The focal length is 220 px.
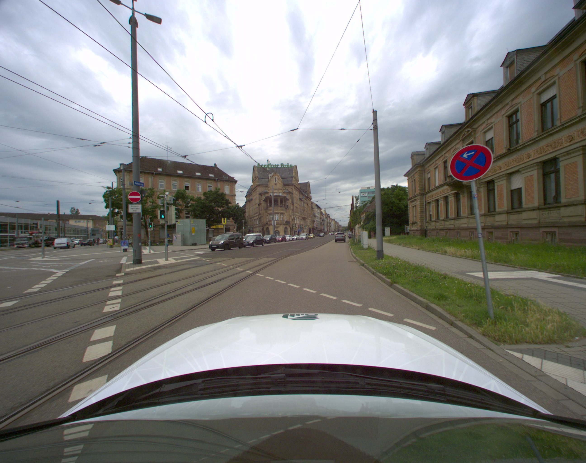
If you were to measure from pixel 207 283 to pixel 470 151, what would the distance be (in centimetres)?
718

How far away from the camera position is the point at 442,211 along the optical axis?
26.6 m

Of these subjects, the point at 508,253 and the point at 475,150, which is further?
the point at 508,253

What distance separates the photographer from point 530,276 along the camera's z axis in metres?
6.18

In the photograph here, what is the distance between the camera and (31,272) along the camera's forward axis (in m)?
10.0

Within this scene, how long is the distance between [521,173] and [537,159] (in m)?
1.58

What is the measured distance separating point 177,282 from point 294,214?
71031mm

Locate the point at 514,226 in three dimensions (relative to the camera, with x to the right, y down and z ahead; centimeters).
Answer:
(1492, -28, 1507)

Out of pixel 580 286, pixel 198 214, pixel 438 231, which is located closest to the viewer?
pixel 580 286

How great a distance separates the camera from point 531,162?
45.0 ft

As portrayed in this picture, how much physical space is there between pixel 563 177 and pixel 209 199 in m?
45.5

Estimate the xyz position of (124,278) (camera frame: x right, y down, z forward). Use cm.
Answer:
(-638, 175, 808)

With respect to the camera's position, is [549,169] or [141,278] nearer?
[141,278]

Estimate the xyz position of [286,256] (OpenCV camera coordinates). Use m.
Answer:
(-0.72, 1.73, 14.77)

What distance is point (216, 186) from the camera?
55187mm

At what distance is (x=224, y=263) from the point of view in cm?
1154

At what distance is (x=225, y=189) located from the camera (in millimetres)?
56442

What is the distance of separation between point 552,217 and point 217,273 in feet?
59.6

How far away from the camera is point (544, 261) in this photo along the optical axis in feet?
23.9

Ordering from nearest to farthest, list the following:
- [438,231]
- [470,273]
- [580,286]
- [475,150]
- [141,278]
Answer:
[475,150] < [580,286] < [470,273] < [141,278] < [438,231]

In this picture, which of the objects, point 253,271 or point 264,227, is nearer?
point 253,271

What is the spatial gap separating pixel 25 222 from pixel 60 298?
82.0 meters

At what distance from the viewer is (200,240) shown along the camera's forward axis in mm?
35523
